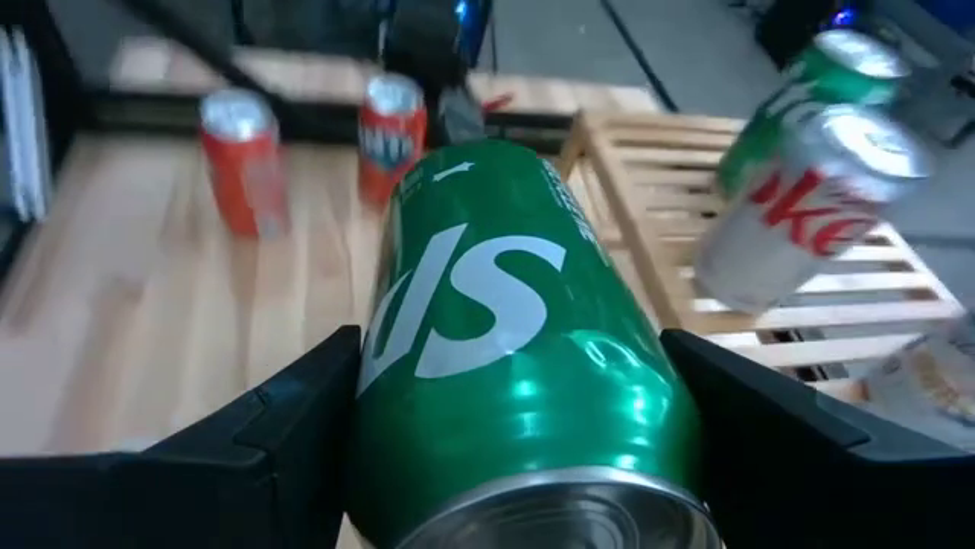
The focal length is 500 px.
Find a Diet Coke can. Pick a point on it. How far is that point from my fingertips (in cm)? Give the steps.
Where the fingertips would meet: pixel (532, 354), depth: about 10.9 cm
Diet Coke can: pixel (850, 162), depth: about 22.9 cm
Ahead = object depth - fingertip depth = 22.9 - 10.9 = 12.0 cm
Right of the fingertips: about 16.1 cm
Down from the fingertips: about -6.9 cm
Total distance = sqrt(ahead^2 + right^2 + down^2) = sqrt(12.0^2 + 16.1^2 + (-6.9)^2) = 21.2 cm
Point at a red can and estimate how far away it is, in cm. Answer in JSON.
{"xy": [238, 124], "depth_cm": 39.7}
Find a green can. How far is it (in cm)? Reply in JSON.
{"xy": [526, 436], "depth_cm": 6.8}
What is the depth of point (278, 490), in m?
0.063
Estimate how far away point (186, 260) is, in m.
0.447
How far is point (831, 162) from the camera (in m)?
0.233
